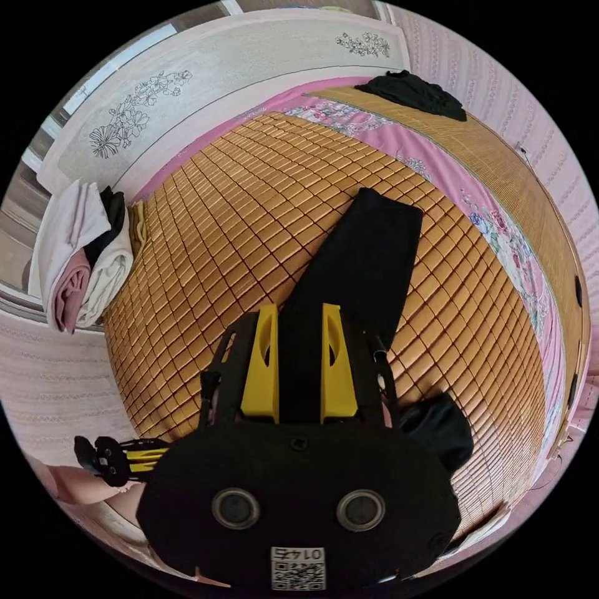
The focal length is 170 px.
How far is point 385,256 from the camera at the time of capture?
0.576ft

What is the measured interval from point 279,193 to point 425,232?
0.199m

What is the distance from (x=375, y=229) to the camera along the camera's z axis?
0.183m

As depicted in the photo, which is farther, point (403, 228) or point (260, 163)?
point (260, 163)

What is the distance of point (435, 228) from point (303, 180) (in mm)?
191

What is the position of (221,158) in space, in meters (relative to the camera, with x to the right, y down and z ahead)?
(-0.167, -0.314, 0.269)

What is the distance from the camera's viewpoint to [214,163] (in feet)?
0.883

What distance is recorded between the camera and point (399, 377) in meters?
0.151

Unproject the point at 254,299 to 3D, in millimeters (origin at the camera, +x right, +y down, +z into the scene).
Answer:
(-50, -8, 190)

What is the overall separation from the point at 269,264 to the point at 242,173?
0.197 m

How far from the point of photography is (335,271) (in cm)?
18.1

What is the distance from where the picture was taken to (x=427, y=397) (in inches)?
5.55

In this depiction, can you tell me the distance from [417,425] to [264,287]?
0.735 ft

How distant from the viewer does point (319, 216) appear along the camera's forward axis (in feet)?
0.647

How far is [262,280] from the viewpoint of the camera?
0.193 meters

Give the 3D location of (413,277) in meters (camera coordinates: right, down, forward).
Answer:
(0.124, -0.031, 0.166)

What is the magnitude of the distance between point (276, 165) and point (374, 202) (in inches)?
6.74

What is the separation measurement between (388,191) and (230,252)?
0.746 feet

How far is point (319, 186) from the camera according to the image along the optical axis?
207 millimetres

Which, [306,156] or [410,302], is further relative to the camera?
[306,156]

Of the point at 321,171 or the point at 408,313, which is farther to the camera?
the point at 321,171
